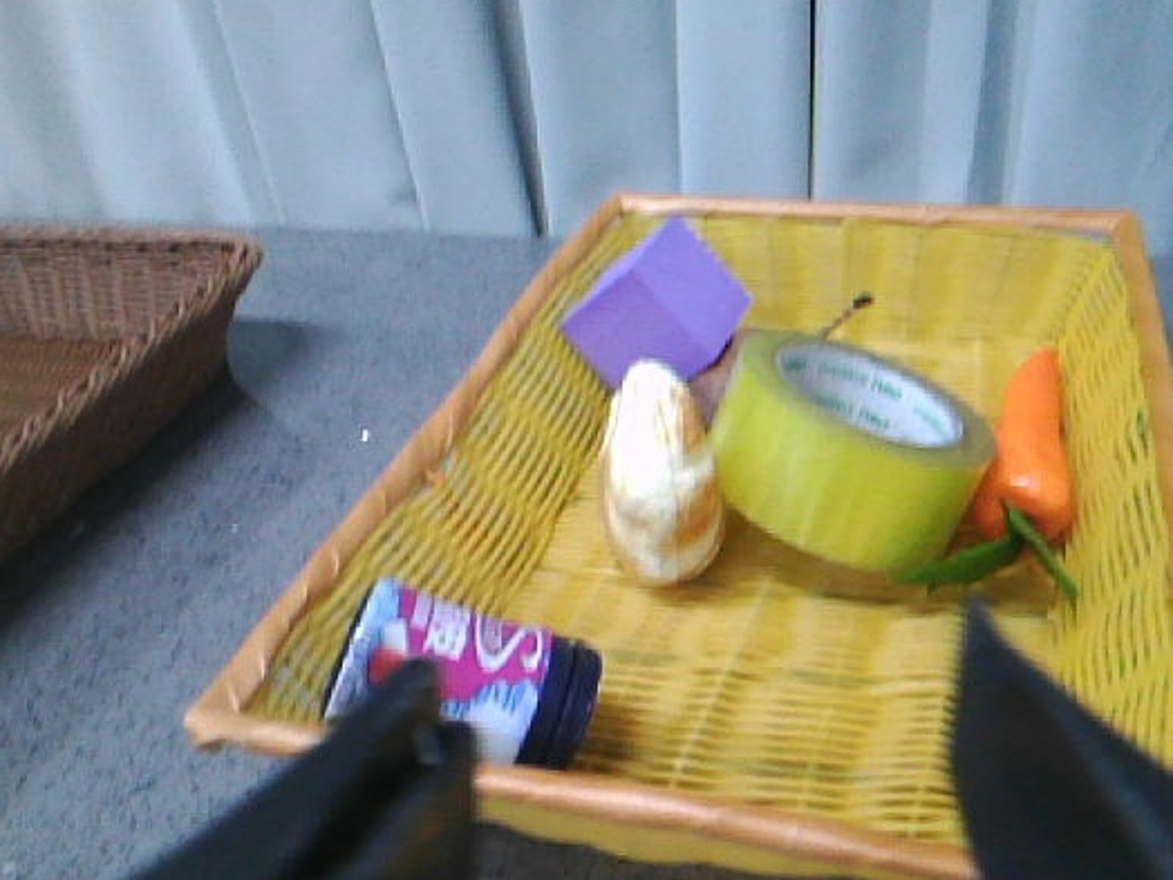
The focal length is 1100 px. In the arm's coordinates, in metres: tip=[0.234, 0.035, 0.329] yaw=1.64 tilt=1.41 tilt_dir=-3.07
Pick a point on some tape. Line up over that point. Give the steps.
Tape: pixel (847, 453)
Where the gripper would land: below the image
Gap right in the image ≈ 0.047 m
Gap up in the image ≈ 0.262 m
Image right, in the arm's axes = (cos(yaw), sin(yaw)) = (cos(1.64), sin(1.64)) = (-0.069, 0.998)
Image up, in the arm's axes = (-sin(yaw), cos(yaw)) = (-0.998, -0.069)
Move = gap right * image right + gap up * image up = 0.047 * (-0.069, 0.998) + 0.262 * (-0.998, -0.069) = (-0.265, 0.029) m
New position = tip + move = (0.234, 0.035) + (-0.265, 0.029) = (-0.031, 0.064) m
Distance to move = sqrt((-0.265)^2 + 0.029^2) = 0.267 m
Already lined up (within 0.02 m)? 0.267 >= 0.02, so no
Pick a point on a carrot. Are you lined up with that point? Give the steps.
Carrot: pixel (1030, 475)
Where the gripper would land: below the image
Gap right in the image ≈ 0.123 m
Gap up in the image ≈ 0.287 m
Image right, in the arm's axes = (cos(yaw), sin(yaw)) = (cos(1.64), sin(1.64)) = (-0.069, 0.998)
Image up, in the arm's axes = (-sin(yaw), cos(yaw)) = (-0.998, -0.069)
Move = gap right * image right + gap up * image up = 0.123 * (-0.069, 0.998) + 0.287 * (-0.998, -0.069) = (-0.295, 0.103) m
New position = tip + move = (0.234, 0.035) + (-0.295, 0.103) = (-0.061, 0.138) m
Distance to move = sqrt((-0.295)^2 + 0.103^2) = 0.312 m
Lined up (within 0.02 m)? 0.312 >= 0.02, so no
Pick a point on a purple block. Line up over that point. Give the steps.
Purple block: pixel (668, 305)
Where the gripper would land: below the image
Gap right in the image ≈ -0.019 m
Gap up in the image ≈ 0.386 m
Image right, in the arm's axes = (cos(yaw), sin(yaw)) = (cos(1.64), sin(1.64)) = (-0.069, 0.998)
Image up, in the arm's axes = (-sin(yaw), cos(yaw)) = (-0.998, -0.069)
Move = gap right * image right + gap up * image up = -0.019 * (-0.069, 0.998) + 0.386 * (-0.998, -0.069) = (-0.384, -0.046) m
New position = tip + move = (0.234, 0.035) + (-0.384, -0.046) = (-0.150, -0.011) m
Distance to move = sqrt((-0.384)^2 + (-0.046)^2) = 0.387 m
Already lined up (within 0.02 m)? 0.387 >= 0.02, so no
